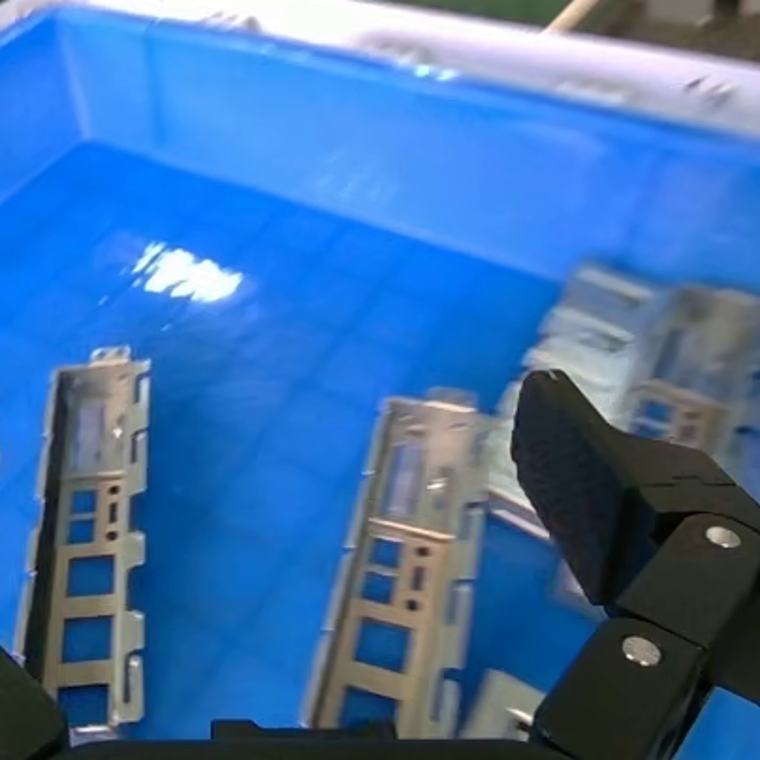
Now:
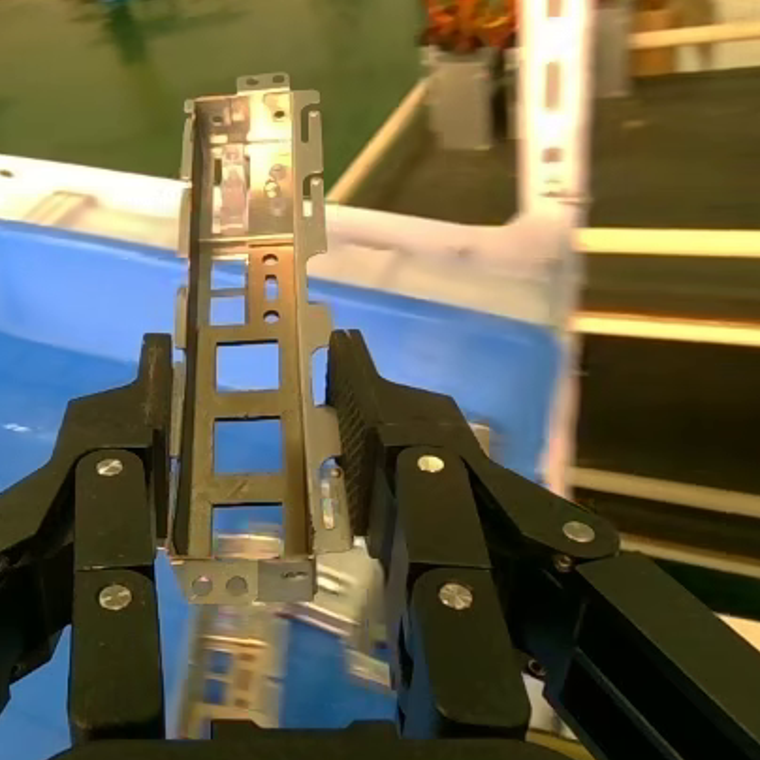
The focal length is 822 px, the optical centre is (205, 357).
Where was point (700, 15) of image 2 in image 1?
out of view
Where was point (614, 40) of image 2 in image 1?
out of view
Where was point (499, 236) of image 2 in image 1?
out of view
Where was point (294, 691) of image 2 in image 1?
[482, 598]
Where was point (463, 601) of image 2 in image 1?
on the gripper
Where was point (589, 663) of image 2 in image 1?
on the gripper
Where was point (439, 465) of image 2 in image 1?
on the gripper
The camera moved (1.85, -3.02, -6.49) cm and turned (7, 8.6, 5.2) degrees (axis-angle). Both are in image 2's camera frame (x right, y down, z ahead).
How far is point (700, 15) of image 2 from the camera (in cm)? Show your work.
Same point in image 1: out of view, so can't triangulate
Estimated depth ≈ 142.1 cm
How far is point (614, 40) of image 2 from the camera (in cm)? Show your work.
Same point in image 1: out of view, so can't triangulate
Estimated depth ≈ 132.2 cm
